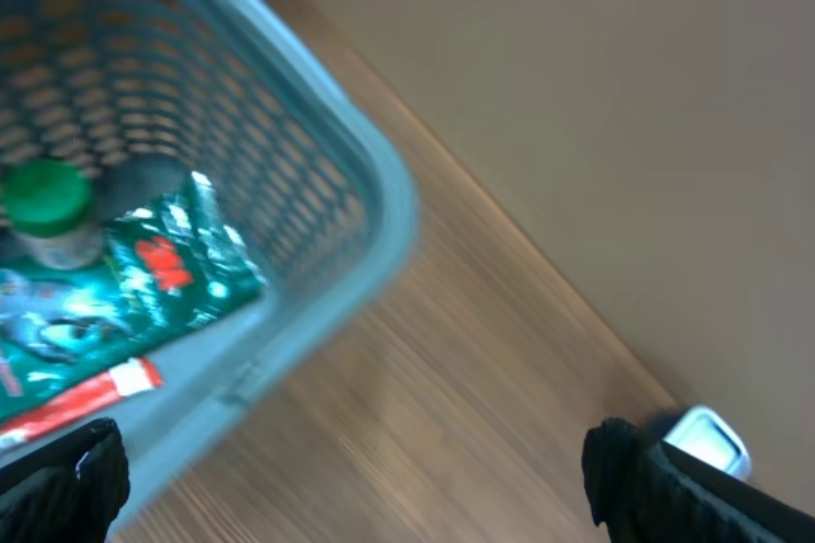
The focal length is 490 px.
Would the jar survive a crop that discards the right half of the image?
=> yes
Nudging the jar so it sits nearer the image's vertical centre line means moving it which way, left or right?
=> right
